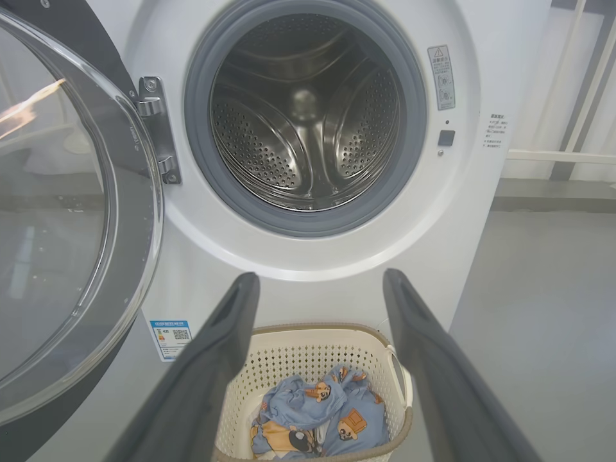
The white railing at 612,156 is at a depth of 1.359 meters.
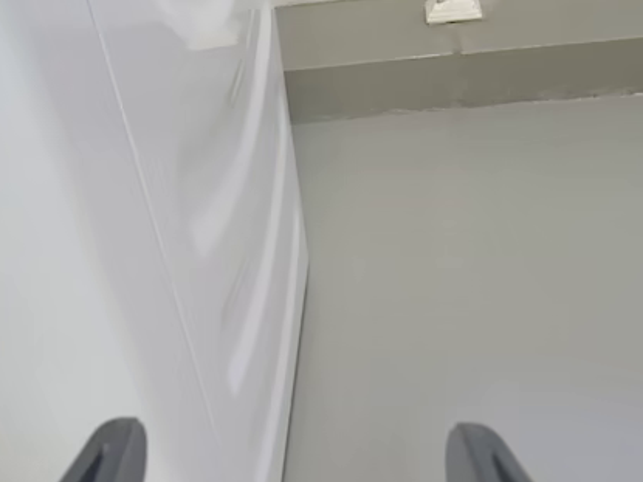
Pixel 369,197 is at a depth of 0.842 meters.
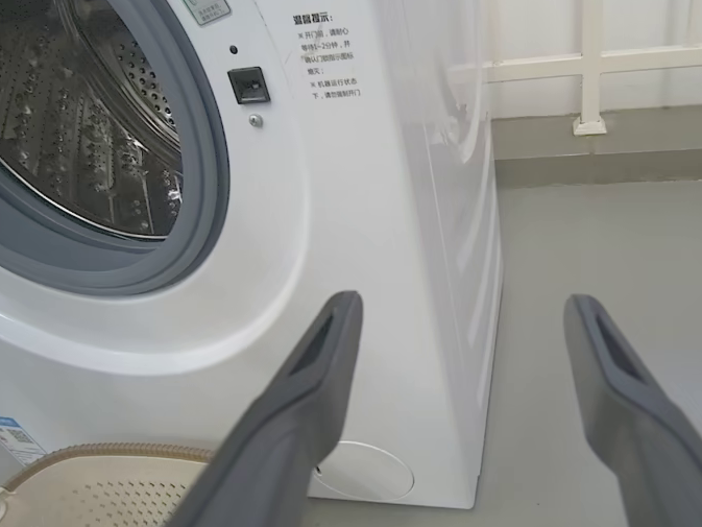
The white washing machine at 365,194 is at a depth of 0.321 meters.
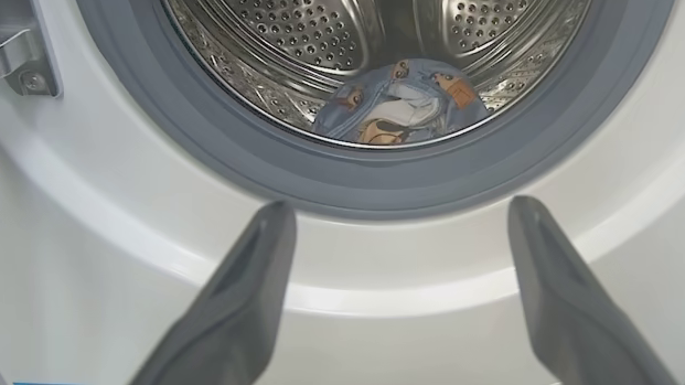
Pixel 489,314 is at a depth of 0.410 meters.
